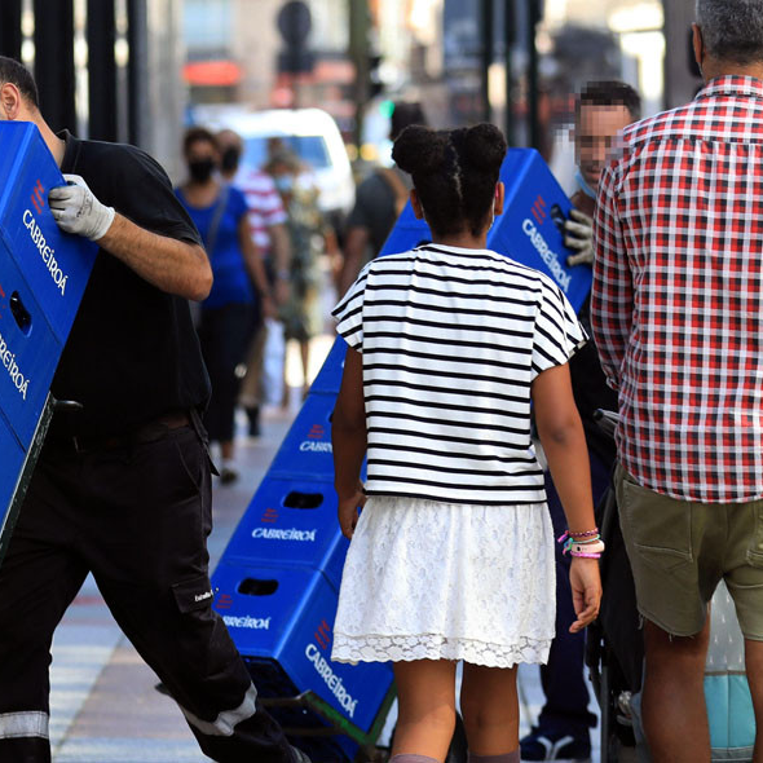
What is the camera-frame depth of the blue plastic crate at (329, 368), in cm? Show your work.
Edge pixels: (341, 337), (311, 394)
Actual size across the line of sight ≈ 17.8 cm
Apparent size = √((341 - 311)² + (394 - 337)²) = 64 px
Focal length ≈ 3470 px
Depth = focal length × actual size / apparent size = 3470 × 17.8 / 64 = 965.1 cm
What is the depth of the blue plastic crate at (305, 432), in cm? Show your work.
Edge pixels: (311, 392), (311, 479)
Actual size across the line of sight ≈ 23.4 cm
Apparent size = 479 - 392 = 87 px
Depth = focal length × actual size / apparent size = 3470 × 23.4 / 87 = 933.3 cm
